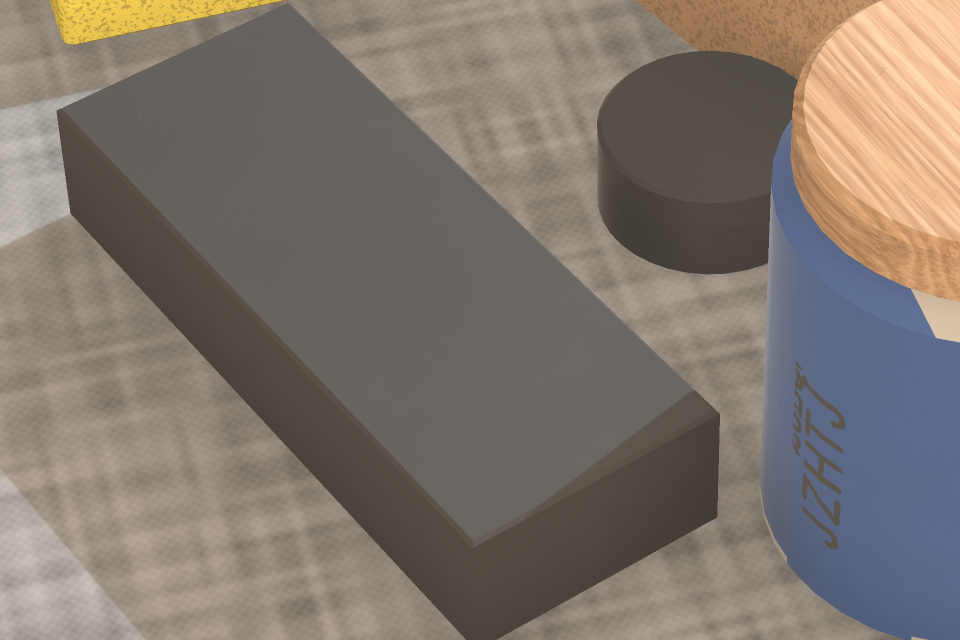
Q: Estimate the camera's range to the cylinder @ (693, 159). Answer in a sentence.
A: The cylinder @ (693, 159) sits about 33.7 inches away.
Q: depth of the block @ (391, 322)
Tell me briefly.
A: Around 31.9 inches.
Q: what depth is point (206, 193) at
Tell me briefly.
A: Looks like 33.0 inches.
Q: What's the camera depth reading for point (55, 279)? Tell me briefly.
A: Roughly 34.2 inches from the viewpoint.
